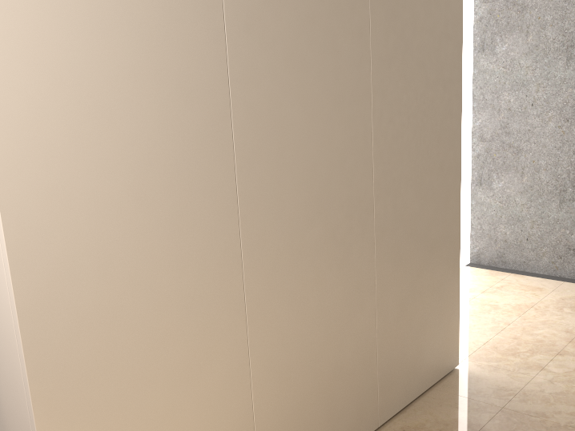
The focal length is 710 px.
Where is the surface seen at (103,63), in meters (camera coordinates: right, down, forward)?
(-0.48, -0.40, 1.90)

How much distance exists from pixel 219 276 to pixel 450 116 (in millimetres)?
1629

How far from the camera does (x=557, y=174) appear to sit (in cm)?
504

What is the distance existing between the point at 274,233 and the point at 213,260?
0.98 ft

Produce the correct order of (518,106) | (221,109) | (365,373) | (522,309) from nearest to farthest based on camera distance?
(221,109) < (365,373) < (522,309) < (518,106)

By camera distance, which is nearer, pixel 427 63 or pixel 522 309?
pixel 427 63

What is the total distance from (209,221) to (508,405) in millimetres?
1923

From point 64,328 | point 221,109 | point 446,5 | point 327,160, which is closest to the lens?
point 64,328

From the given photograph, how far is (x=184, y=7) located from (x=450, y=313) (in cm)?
221

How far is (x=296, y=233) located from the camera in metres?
2.59

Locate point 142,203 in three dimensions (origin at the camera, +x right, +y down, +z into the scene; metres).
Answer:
(-0.41, -0.03, 2.04)

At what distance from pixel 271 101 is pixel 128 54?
594 mm

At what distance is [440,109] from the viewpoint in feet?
10.9

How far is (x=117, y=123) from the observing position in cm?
195

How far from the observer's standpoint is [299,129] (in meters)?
2.54

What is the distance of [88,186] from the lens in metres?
1.90

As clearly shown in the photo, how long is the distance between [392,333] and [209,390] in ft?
3.73

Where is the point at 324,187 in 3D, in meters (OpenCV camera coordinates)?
(0.14, -0.11, 2.69)

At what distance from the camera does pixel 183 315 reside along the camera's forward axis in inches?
86.7

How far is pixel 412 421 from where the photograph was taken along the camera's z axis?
128 inches

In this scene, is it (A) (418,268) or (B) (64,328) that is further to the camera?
(A) (418,268)

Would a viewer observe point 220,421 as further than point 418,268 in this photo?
No

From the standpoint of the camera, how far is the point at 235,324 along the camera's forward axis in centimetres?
238
